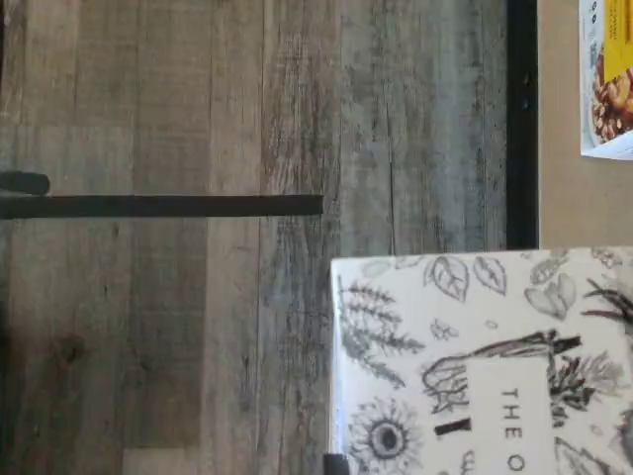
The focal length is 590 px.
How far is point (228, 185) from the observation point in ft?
1.751

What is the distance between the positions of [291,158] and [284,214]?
51 millimetres

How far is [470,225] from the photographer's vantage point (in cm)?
54.4

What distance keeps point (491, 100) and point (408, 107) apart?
0.077 metres

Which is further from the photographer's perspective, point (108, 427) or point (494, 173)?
point (494, 173)

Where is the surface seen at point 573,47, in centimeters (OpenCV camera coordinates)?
(20.2, -16.3, 48.8)

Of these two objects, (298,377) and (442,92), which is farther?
(442,92)

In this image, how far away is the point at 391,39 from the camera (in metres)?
0.556

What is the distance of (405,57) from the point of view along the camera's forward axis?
0.555m

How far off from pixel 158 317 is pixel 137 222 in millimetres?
85

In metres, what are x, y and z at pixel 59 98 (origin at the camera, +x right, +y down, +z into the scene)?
(-0.235, -0.133, 0.532)

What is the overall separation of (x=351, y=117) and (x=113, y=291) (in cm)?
26.2

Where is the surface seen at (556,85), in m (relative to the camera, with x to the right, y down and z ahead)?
(0.187, -0.131, 0.485)

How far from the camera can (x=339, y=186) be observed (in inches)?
21.23

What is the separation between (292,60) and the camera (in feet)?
1.798

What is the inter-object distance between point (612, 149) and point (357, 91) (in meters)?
0.221

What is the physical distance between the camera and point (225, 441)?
20.13 inches

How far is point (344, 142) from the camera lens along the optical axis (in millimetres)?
543

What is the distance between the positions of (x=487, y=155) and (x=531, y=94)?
0.070 m

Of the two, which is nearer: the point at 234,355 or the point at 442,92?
the point at 234,355

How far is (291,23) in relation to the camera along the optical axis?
0.551 m
